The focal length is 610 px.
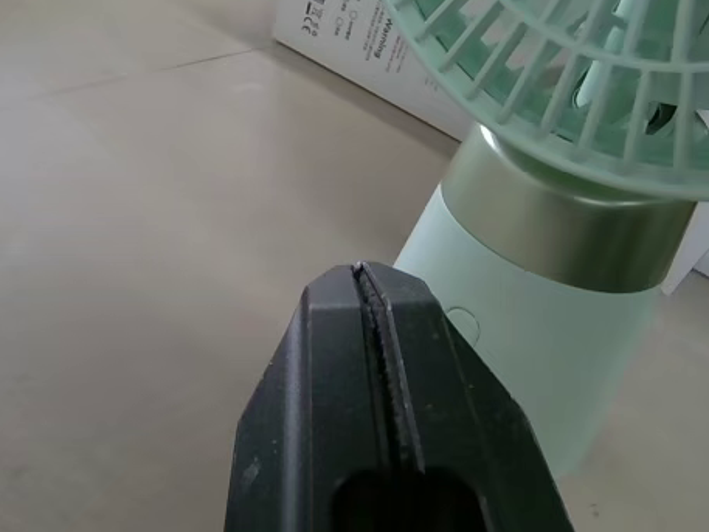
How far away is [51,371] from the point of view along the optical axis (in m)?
0.17

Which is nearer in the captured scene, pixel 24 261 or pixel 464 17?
pixel 464 17

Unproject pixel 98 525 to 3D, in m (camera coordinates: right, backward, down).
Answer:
(-0.059, -0.140, 0.060)

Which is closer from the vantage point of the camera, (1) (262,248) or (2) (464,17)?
(2) (464,17)

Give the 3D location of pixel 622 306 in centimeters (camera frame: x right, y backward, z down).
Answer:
(6.7, -15.5, 1.0)

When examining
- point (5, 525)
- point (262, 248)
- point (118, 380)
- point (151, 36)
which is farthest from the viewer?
point (151, 36)

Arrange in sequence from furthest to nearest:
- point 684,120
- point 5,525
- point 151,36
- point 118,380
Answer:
point 151,36, point 118,380, point 5,525, point 684,120

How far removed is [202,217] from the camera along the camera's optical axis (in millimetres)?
238

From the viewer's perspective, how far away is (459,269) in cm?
16.1

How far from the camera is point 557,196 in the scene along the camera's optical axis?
13.9 cm

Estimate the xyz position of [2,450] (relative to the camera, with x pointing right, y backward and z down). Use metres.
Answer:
(-0.085, -0.145, 0.045)

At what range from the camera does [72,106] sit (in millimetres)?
268

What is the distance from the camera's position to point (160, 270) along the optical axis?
20.9 centimetres

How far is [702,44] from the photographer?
0.10 m

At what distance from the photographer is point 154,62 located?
1.061ft

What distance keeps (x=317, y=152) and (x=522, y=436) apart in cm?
25.4

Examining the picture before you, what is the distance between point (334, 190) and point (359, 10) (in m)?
0.14

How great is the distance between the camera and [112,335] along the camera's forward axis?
0.18 meters

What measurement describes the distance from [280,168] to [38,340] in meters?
0.14

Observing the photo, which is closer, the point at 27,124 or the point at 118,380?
the point at 118,380

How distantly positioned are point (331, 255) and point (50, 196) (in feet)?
0.35

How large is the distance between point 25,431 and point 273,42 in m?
0.30

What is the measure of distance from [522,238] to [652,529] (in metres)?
0.11
